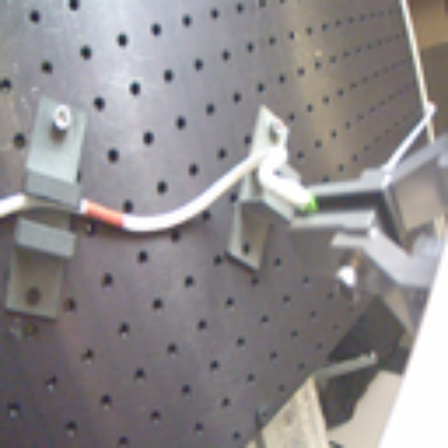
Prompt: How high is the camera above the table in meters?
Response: 0.208m.

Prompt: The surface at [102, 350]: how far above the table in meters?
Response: 0.000m.

